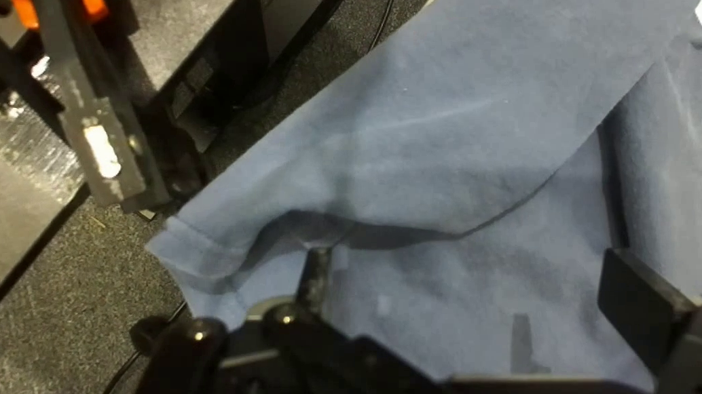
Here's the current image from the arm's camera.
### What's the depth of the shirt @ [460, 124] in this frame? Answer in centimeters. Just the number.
19.4

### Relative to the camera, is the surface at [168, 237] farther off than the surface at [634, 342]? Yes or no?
yes

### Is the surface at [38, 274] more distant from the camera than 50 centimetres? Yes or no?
yes

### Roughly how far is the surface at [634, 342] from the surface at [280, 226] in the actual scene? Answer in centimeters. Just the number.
13.3

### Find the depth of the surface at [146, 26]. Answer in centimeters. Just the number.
20.5

